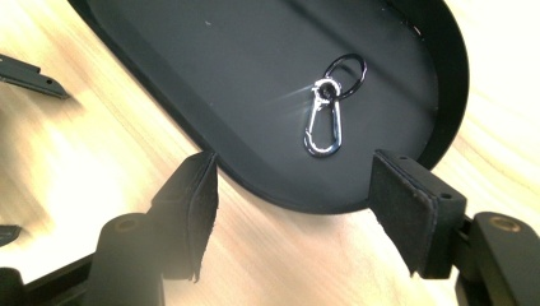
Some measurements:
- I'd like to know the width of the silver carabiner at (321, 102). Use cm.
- Roughly 1.8 cm
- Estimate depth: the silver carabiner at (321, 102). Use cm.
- Roughly 17.8 cm
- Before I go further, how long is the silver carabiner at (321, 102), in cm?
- Roughly 5.0 cm
